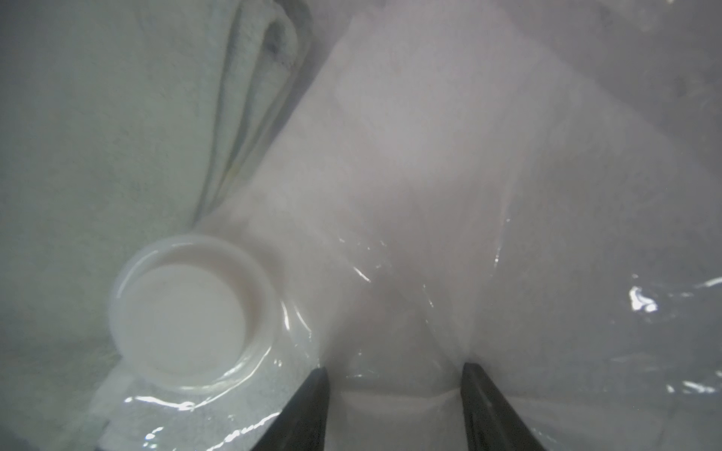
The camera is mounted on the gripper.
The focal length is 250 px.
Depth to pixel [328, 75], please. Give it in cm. About 9.8 centimetres.
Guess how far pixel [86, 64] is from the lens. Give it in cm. About 10.9 centimetres.
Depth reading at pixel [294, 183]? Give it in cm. About 9.4 centimetres.
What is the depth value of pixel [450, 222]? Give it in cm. About 9.4 centimetres.
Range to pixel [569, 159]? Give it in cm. About 9.0 centimetres.
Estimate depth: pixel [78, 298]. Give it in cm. About 9.5 centimetres.
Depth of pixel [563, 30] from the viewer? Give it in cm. About 9.0 centimetres.
